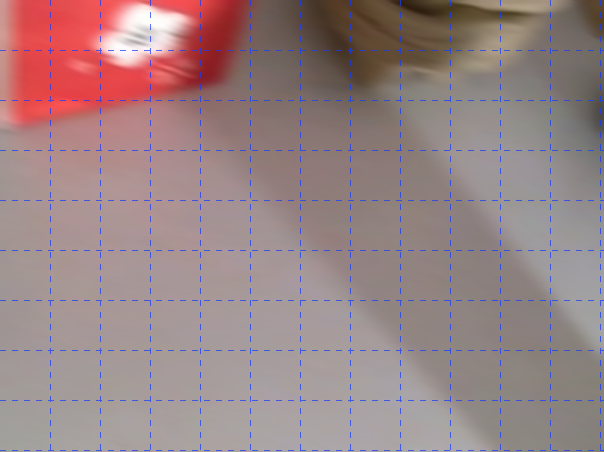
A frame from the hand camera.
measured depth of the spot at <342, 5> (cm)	36.9
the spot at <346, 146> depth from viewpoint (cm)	38.9
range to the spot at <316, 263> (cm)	35.2
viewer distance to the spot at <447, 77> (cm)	42.8
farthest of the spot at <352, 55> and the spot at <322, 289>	spot at <352, 55>
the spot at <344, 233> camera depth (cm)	36.4
